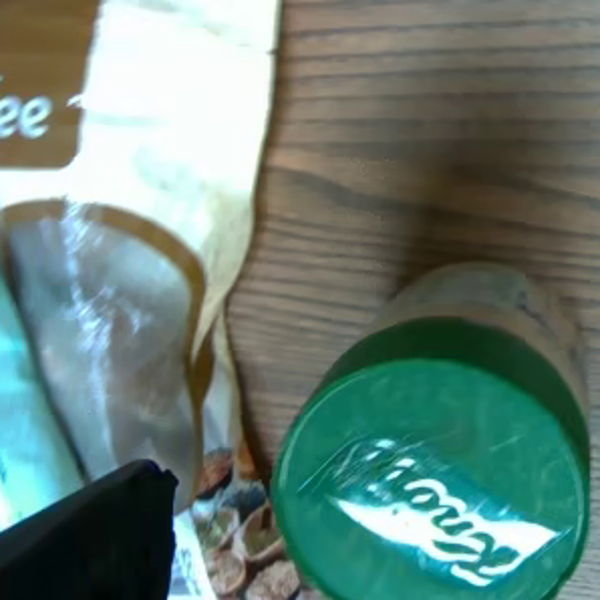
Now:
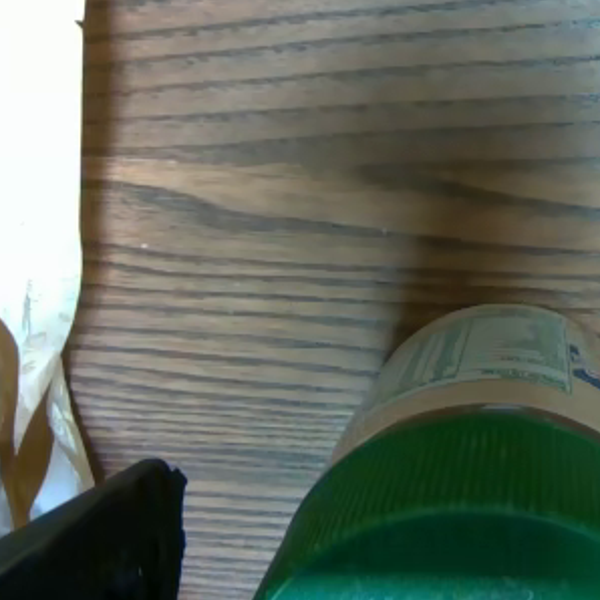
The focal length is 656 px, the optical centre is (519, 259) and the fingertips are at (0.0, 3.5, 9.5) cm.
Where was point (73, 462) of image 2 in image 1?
[227, 377]
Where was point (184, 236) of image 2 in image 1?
[321, 210]
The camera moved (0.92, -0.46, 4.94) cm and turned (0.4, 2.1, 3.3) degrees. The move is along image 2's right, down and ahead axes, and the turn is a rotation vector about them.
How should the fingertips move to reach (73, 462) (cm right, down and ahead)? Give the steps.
In image 1: (227, 377)
Lens distortion: small
With the camera's turn undone = (227, 377) rotated by (-0.4, -2.1, -3.3) degrees = (205, 401)
Shift in x = 205 - 73 = 132 px
Pixels from centre = 205 - 519 = -314 px
Depth = (focal length * move right - pixels from centre * move ahead) / shift = (656 * 0.92 - (-314) * 4.94) / 132 = (603.52 - (-1551.16)) / 132 = 2154.68 / 132 = 16.3 cm
Right of the camera = (x - centre x) * depth / focal length = (73 - 519) * 16.3 / 656 = -11.1 cm
Down from the camera = (y - centre y) * depth / focal length = (462 - 259) * 16.3 / 656 = 5.0 cm
Offset = (right, down, depth) - fingertips = (-11.1, 5.0, 16.3) - (0.0, 3.5, 9.5) = (-11.1, 1.5, 6.8) cm
Between the fingers? no
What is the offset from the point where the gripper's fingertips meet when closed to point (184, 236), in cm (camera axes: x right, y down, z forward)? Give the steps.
In image 1: (321, 210)
Lens distortion: small
With the camera's turn undone = (321, 210) rotated by (-0.4, -2.1, -3.3) degrees = (292, 226)
Shift in x = 292 - 184 = 108 px
Pixels from centre = 292 - 519 = -227 px
Depth = (focal length * move right - pixels from centre * move ahead) / shift = (656 * 0.92 - (-227) * 4.94) / 108 = (603.52 - (-1121.38)) / 108 = 1724.9 / 108 = 16.0 cm
Right of the camera = (x - centre x) * depth / focal length = (184 - 519) * 16.0 / 656 = -8.2 cm
Down from the camera = (y - centre y) * depth / focal length = (236 - 259) * 16.0 / 656 = -0.6 cm
Offset = (right, down, depth) - fingertips = (-8.2, -0.6, 16.0) - (0.0, 3.5, 9.5) = (-8.2, -4.1, 6.5) cm
Between the fingers? no
